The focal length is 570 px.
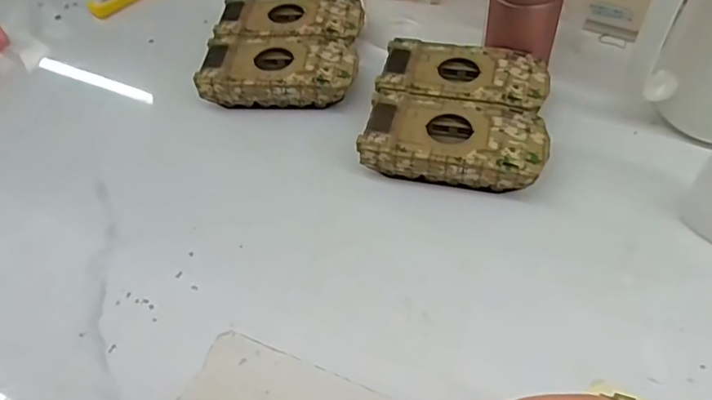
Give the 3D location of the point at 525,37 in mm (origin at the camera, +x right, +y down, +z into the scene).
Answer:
(103, -98, 348)

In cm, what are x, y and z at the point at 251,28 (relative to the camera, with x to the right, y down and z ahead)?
(-6.9, -11.4, 38.1)

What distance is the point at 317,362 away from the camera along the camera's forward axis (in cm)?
25.5

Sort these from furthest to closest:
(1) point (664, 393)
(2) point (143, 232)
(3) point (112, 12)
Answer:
1. (3) point (112, 12)
2. (2) point (143, 232)
3. (1) point (664, 393)

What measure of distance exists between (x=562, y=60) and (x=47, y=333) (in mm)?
338

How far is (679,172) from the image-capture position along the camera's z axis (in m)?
0.309

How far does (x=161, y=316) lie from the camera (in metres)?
0.275

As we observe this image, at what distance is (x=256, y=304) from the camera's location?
0.276 meters

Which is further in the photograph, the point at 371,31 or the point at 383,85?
the point at 371,31

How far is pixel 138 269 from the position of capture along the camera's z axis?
29.1 centimetres

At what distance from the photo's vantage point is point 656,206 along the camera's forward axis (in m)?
0.300

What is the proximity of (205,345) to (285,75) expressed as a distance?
167 mm

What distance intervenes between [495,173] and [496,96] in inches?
2.19

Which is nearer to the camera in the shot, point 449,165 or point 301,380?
point 301,380

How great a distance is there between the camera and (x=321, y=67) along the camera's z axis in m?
0.351

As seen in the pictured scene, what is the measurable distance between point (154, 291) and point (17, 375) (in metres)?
0.068

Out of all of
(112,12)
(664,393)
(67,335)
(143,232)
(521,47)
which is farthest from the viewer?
(112,12)

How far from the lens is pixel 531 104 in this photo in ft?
1.061

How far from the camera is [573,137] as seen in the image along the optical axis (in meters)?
0.336

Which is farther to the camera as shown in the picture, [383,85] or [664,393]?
[383,85]

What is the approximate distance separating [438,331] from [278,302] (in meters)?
0.077

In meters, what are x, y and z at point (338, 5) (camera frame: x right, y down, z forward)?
(-0.012, -0.135, 0.397)

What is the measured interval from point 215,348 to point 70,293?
0.277 feet
